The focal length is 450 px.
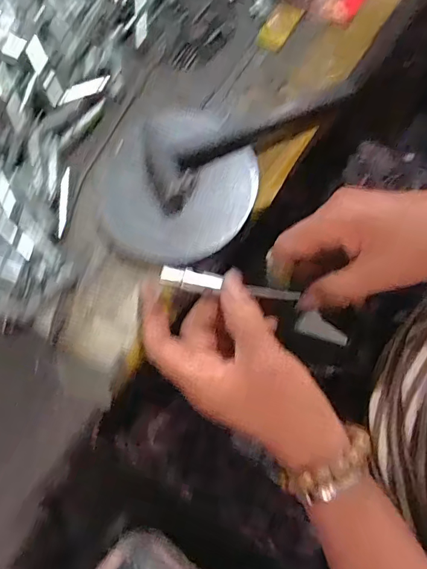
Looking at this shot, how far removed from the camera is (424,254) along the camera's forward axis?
0.947 ft

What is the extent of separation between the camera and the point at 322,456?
0.901 feet

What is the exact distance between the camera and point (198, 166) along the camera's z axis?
1.168 ft

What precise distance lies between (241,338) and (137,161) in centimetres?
17.4

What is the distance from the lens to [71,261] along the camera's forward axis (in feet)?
1.134

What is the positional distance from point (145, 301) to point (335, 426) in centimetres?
14.9

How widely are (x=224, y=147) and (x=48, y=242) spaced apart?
0.507 feet

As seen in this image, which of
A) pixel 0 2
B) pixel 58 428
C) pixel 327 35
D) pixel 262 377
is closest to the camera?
pixel 262 377

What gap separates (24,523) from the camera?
1.017 ft

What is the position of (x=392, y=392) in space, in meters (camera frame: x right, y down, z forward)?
(0.160, 0.097, 0.406)

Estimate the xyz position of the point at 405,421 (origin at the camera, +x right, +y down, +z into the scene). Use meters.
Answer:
(0.161, 0.115, 0.381)

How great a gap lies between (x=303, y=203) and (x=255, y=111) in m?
0.214

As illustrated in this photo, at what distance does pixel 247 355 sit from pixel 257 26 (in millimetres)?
306

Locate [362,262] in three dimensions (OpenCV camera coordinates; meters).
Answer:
(0.097, -0.014, 0.297)

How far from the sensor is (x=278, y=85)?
385 mm

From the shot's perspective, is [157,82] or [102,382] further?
[157,82]

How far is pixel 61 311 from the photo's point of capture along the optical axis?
335 mm

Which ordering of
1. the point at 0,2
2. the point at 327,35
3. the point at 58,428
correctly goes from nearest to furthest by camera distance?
1. the point at 58,428
2. the point at 0,2
3. the point at 327,35

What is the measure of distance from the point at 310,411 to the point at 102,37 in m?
0.348

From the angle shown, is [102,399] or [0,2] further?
[0,2]

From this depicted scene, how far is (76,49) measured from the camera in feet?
1.243

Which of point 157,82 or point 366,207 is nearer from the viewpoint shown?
point 366,207

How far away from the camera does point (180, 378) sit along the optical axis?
0.973 feet
